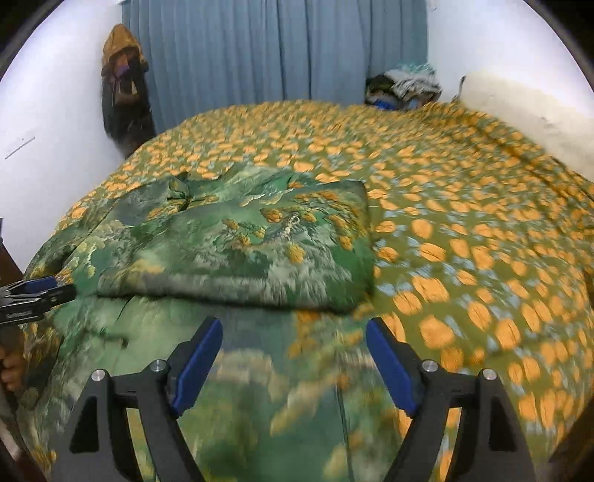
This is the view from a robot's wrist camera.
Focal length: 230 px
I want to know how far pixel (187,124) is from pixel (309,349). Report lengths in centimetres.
132.6
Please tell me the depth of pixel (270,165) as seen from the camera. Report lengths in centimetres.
51.0
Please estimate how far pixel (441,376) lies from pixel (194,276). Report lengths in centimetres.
21.1
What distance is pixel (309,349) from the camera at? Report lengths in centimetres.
17.2
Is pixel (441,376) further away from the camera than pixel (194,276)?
No
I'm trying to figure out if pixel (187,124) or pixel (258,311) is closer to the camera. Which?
pixel (258,311)
